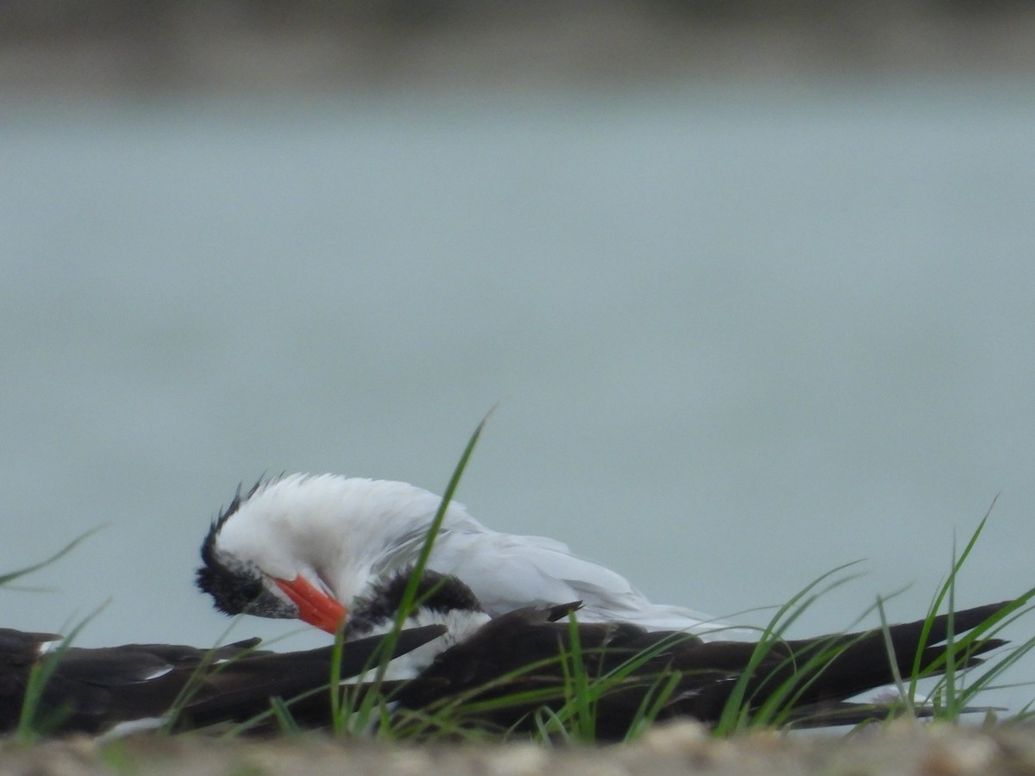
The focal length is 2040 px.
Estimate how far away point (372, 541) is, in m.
1.511
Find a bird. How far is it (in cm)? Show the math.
Location: (647, 663)
Opposite edges: (357, 632), (1004, 642)
Size in pixels = √((1004 - 357)² + (642 - 632)²) = 647 px
True size ≈ 36.7 cm
Depth = focal length · true size / size in pixels = 2040 · 36.7 / 647 = 115.7 cm
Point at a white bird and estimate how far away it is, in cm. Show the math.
Location: (383, 540)
Opposite edges: (209, 532), (723, 622)
Size in pixels = √((723 - 209)² + (622 - 532)²) = 522 px
True size ≈ 39.1 cm
Depth = focal length · true size / size in pixels = 2040 · 39.1 / 522 = 152.8 cm
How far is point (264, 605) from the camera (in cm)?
162.9
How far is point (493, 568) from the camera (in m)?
1.369
